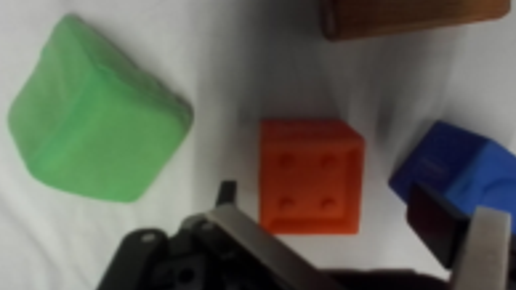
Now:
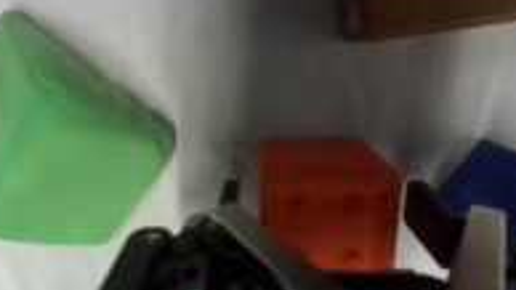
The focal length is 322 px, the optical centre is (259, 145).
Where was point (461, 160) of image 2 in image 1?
[421, 137]
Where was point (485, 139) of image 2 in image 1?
[440, 120]
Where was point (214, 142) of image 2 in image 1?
[223, 120]
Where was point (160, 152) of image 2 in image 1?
[182, 126]
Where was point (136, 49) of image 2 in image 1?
[164, 45]
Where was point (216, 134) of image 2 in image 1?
[225, 113]
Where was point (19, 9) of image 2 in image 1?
[75, 13]
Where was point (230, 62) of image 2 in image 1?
[237, 56]
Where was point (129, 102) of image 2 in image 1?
[158, 86]
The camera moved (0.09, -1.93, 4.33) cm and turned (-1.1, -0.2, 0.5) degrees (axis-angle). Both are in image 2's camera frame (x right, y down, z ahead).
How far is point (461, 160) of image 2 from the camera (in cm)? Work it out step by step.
In image 1: (421, 137)
Lens distortion: small
Without the rotation = (421, 137) rotated by (1.1, 0.2, -0.5) degrees = (422, 129)
Parallax in x = 422 - 461 = -39 px
Pixels from centre = 422 - 259 = 163 px
Depth = (focal length · move right - pixels from centre · move ahead) / parallax = (322 · 0.09 - 163 · 4.33) / (-39) = (28.98 - 705.79) / (-39) = -676.81 / (-39) = 17.4 cm
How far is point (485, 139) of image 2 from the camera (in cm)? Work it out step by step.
In image 1: (440, 120)
Lens distortion: small
Without the rotation = (440, 120) rotated by (1.1, 0.2, -0.5) degrees = (442, 112)
Parallax in x = 442 - 485 = -43 px
Pixels from centre = 442 - 259 = 183 px
Depth = (focal length · move right - pixels from centre · move ahead) / parallax = (322 · 0.09 - 183 · 4.33) / (-43) = (28.98 - 792.39) / (-43) = -763.41 / (-43) = 17.8 cm
